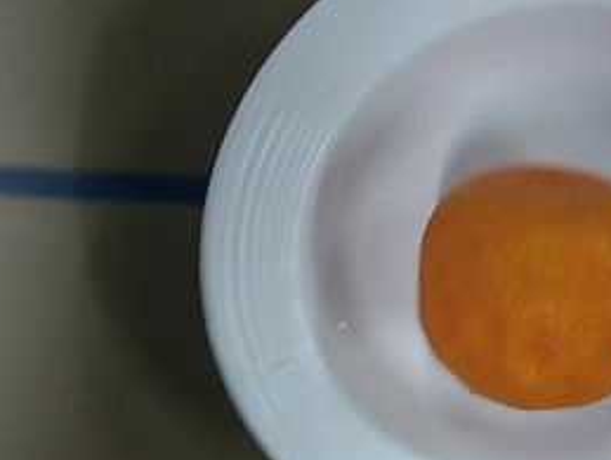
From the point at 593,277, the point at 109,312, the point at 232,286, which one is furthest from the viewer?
the point at 109,312

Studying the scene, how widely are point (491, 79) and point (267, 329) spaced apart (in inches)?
4.11

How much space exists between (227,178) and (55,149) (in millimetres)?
63

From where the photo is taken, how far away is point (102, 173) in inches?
13.80

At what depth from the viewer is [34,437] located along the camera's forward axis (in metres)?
0.372

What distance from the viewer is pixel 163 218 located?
35.7 centimetres

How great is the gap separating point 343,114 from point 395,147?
0.088ft

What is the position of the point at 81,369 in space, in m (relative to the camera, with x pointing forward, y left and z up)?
(0.367, 0.076, -0.047)

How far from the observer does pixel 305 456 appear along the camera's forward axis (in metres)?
0.351

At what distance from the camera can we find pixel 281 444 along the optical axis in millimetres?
348

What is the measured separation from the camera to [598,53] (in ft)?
1.120

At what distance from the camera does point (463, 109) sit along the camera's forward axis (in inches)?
13.70

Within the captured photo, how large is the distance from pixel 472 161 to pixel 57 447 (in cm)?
17.1

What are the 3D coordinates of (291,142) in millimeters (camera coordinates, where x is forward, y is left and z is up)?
(323, 4, 26)

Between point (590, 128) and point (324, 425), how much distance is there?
0.130m

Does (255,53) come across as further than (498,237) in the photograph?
Yes

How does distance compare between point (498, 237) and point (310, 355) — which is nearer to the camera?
point (498, 237)

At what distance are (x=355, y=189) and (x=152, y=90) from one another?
71 millimetres

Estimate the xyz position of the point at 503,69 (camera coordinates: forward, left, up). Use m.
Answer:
(0.342, -0.061, 0.049)

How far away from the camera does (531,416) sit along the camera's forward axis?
38.1cm

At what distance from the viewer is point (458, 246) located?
31.7 cm

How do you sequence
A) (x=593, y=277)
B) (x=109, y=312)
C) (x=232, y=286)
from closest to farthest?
(x=593, y=277) → (x=232, y=286) → (x=109, y=312)
